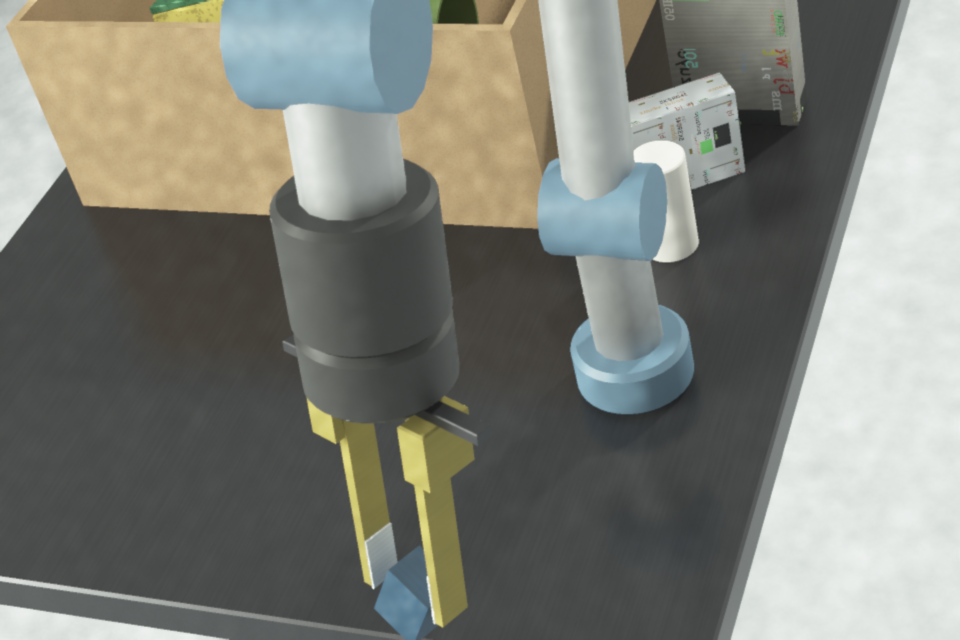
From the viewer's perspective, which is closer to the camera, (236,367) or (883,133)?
(236,367)

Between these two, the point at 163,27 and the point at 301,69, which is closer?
the point at 301,69

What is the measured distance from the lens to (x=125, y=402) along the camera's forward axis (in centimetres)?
125.1

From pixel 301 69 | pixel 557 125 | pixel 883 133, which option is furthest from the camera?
pixel 883 133

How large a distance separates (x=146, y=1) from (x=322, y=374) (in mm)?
828

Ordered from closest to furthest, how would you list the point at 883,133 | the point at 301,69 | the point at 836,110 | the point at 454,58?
1. the point at 301,69
2. the point at 454,58
3. the point at 836,110
4. the point at 883,133

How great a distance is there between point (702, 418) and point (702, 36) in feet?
1.06

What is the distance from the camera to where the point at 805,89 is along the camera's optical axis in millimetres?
1352

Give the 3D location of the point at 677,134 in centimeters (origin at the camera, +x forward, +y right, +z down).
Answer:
(126.8, 13.9, -13.1)

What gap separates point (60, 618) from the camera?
7.429 ft

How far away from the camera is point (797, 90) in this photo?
1.32 metres

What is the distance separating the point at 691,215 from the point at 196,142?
38.4 centimetres

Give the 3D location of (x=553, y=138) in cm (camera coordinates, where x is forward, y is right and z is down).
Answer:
(128.6, 5.3, -13.0)

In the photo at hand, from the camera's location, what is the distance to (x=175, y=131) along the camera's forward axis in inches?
53.32

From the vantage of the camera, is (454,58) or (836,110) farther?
(836,110)

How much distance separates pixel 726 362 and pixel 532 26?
26.9 cm

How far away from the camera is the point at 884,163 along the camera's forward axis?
261.6 centimetres

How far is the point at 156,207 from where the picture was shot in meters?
1.42

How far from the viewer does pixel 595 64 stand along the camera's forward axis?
1.00 m

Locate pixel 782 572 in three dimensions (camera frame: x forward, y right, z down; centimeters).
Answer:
(208.9, 35.1, 29.3)

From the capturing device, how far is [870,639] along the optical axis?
1994 millimetres

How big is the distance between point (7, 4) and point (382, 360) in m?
3.00

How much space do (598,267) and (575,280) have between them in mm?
172
